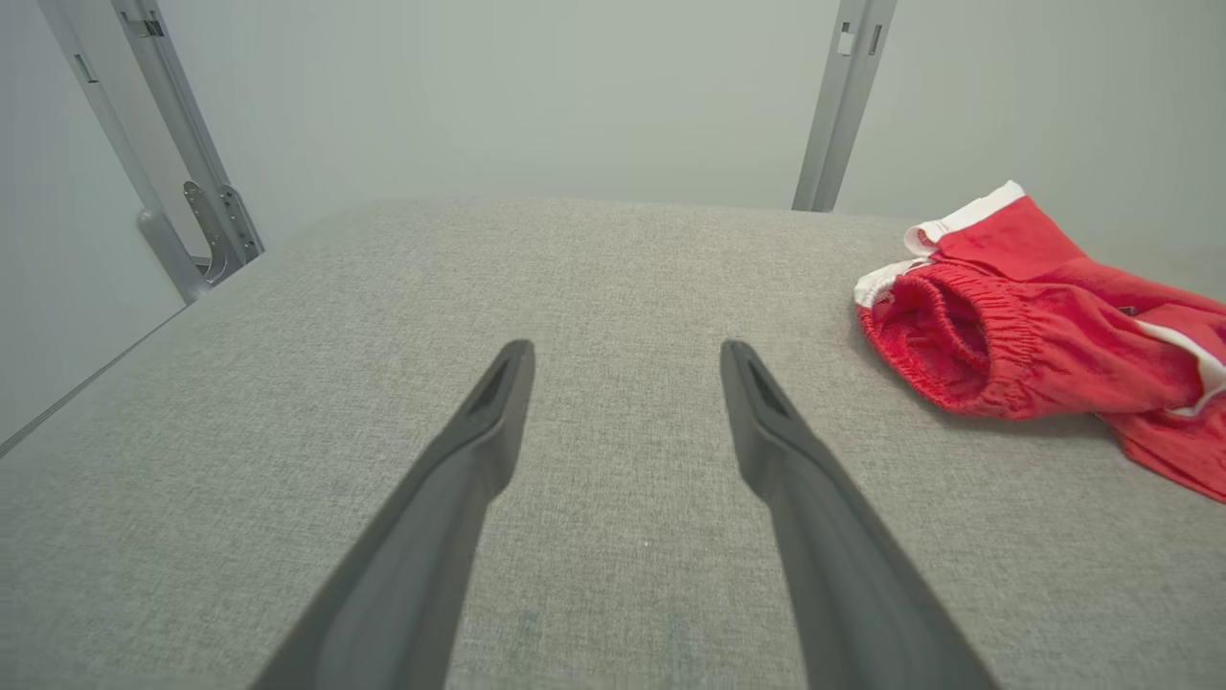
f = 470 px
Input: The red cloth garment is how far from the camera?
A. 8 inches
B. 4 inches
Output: A. 8 inches
